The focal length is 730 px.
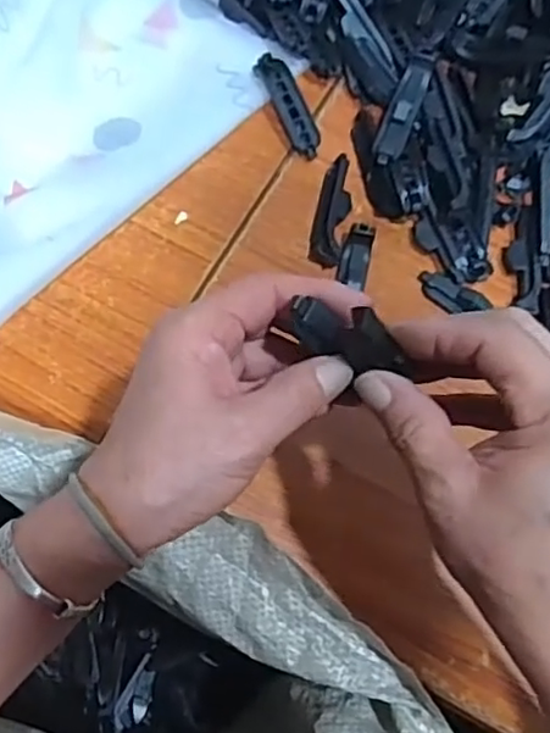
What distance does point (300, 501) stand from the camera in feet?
1.381

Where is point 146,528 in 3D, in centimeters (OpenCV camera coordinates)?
(-4.9, 6.3, 27.4)

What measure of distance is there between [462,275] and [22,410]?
277 millimetres

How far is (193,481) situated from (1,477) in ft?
0.634

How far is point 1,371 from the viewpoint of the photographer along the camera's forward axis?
0.426 metres

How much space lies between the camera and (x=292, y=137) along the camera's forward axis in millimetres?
500

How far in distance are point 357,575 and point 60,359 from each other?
21.6 cm

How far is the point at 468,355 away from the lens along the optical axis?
291 millimetres

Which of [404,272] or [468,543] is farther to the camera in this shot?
[404,272]

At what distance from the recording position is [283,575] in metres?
0.390

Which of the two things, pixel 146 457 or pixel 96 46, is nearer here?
pixel 146 457

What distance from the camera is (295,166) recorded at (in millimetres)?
498

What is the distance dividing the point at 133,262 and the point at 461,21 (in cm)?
26.6

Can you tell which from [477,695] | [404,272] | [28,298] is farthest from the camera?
[404,272]

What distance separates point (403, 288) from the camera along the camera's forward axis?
1.585 ft

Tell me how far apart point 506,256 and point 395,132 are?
0.337 ft

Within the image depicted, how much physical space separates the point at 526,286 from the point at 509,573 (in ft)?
0.808

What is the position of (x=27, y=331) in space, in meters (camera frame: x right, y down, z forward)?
(-0.150, -0.021, 0.435)

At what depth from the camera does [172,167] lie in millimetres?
480

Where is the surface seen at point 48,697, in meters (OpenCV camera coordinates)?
(-0.180, 0.264, 0.540)

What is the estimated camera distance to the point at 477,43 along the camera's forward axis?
0.526m

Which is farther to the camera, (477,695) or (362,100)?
(362,100)

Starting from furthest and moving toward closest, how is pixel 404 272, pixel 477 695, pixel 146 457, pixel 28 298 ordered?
pixel 404 272 > pixel 28 298 > pixel 477 695 > pixel 146 457
